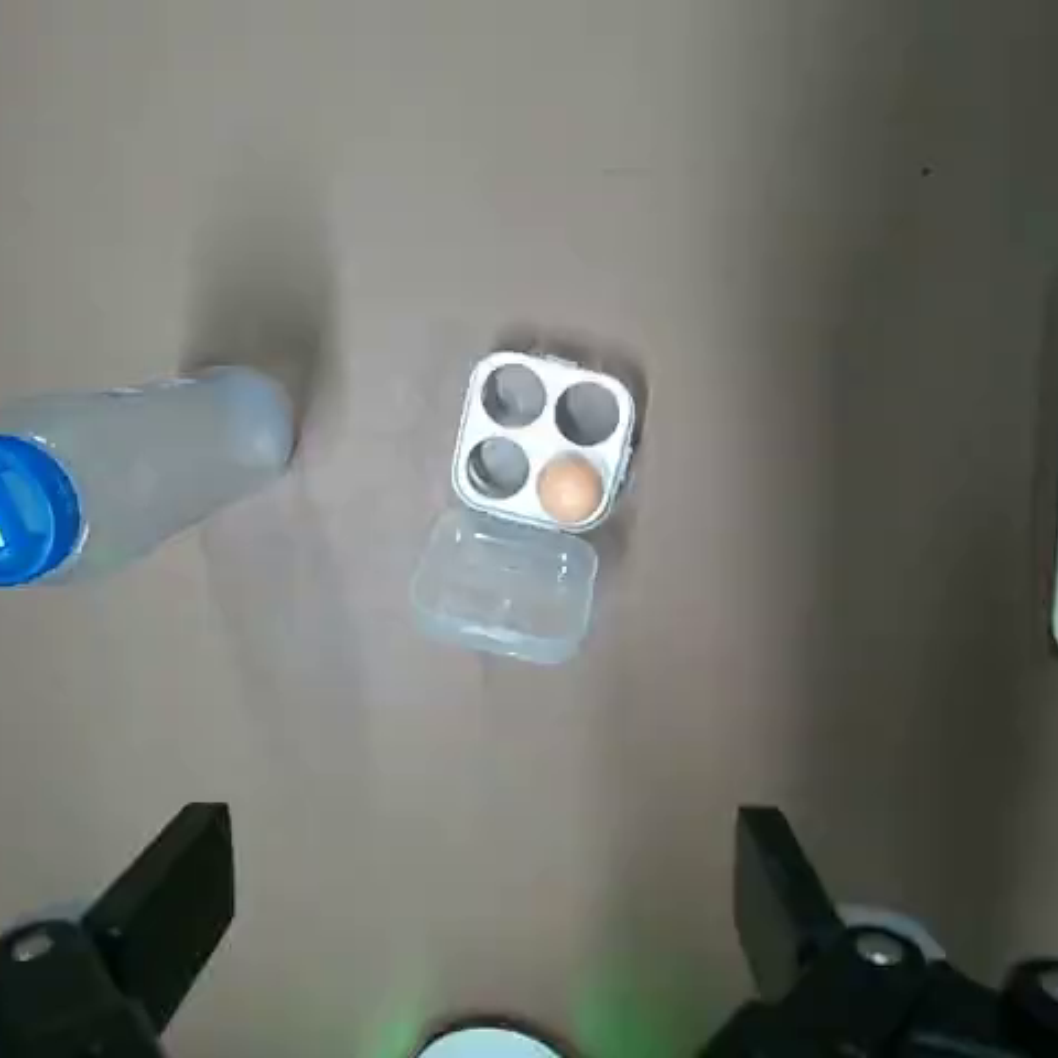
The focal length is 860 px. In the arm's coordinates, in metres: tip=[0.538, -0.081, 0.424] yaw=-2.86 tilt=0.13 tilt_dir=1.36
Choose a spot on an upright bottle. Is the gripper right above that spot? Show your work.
Upright bottle: at (91, 463)
Where the gripper would land: (568, 479)
Error right in the picture: about -0.202 m
Error up in the picture: about 0.032 m
Picture right, in the arm's axes = (cos(yaw), sin(yaw)) = (cos(-2.86), sin(-2.86)) = (-0.961, -0.278)
Picture up, in the arm's axes = (-sin(yaw), cos(yaw)) = (0.278, -0.961)
Move = error right * picture right + error up * picture up = -0.202 * (-0.961, -0.278) + 0.032 * (0.278, -0.961) = (0.203, 0.025) m
New position = tip + move = (0.538, -0.081) + (0.203, 0.025) = (0.741, -0.056) m
Distance to move = sqrt(0.203^2 + 0.025^2) = 0.205 m
Lined up (within 0.02 m)? 0.205 >= 0.02, so no
